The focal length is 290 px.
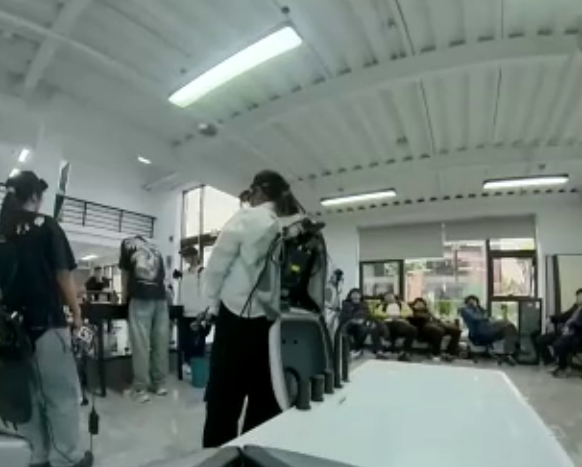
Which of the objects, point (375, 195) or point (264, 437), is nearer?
point (264, 437)

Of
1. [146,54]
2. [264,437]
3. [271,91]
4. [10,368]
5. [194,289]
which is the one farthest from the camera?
[194,289]

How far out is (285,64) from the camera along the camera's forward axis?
2662mm

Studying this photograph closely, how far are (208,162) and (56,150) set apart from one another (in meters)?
2.19

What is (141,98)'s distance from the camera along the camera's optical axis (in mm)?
2890

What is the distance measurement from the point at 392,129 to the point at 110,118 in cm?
335.9

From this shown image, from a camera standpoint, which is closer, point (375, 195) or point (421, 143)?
point (421, 143)

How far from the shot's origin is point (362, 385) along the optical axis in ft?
3.79

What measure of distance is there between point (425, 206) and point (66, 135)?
564.3 cm

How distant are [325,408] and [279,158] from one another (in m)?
3.92

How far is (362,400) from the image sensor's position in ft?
3.10

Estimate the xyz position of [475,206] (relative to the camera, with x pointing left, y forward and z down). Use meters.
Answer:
(-3.307, 5.067, -0.597)

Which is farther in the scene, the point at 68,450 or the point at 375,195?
the point at 375,195

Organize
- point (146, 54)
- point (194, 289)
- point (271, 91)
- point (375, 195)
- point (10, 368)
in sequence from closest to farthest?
point (10, 368)
point (146, 54)
point (271, 91)
point (194, 289)
point (375, 195)

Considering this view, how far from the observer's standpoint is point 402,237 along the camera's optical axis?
553.9 centimetres

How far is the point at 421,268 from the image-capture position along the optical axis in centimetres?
532.5

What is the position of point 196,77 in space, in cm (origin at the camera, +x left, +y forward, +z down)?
(71.7, 227.3, -130.7)

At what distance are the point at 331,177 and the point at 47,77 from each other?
13.462ft

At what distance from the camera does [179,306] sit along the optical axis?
3.13 metres

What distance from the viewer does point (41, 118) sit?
2374 millimetres

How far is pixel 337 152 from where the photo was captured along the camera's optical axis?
4.21 metres

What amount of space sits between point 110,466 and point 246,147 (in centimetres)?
376.7

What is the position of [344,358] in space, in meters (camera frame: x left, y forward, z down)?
(-0.247, 1.183, 0.527)
